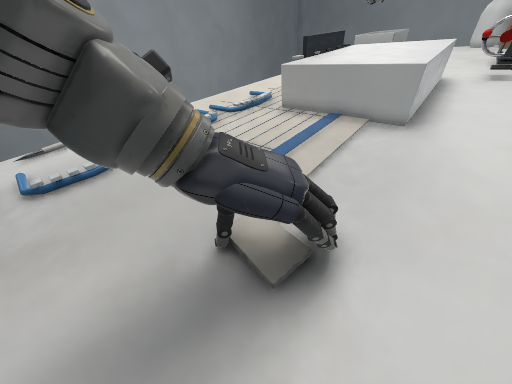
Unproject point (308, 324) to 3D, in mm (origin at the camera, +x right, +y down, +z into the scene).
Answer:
(46, 117, 179)

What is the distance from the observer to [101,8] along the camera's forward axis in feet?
6.096

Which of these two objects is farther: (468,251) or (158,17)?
(158,17)

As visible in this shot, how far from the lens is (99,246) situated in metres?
0.275

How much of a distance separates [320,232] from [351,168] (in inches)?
9.38

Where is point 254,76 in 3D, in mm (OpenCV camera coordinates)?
(-26, -1996, 3506)

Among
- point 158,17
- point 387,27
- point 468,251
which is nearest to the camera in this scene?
point 468,251

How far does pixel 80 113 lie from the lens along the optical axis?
0.103 m

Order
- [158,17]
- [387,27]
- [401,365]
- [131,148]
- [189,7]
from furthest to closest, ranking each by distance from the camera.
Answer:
[387,27], [189,7], [158,17], [401,365], [131,148]

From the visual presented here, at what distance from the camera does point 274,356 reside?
16.4 cm

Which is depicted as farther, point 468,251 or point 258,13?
point 258,13

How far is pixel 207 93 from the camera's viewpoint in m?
2.952

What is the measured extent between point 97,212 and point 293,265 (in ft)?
1.071

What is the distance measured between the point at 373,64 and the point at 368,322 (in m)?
0.528

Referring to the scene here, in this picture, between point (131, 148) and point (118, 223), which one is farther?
point (118, 223)

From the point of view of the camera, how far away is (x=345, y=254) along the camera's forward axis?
0.757 ft

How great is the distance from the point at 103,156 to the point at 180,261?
0.547 feet

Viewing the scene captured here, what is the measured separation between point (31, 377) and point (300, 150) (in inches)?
17.75

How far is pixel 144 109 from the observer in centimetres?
10.4

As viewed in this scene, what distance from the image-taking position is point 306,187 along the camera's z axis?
0.541ft

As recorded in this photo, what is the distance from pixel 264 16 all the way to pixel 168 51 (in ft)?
6.018

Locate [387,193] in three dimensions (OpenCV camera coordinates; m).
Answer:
(0.198, 0.002, 0.305)

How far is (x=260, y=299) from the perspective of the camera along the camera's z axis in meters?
0.200
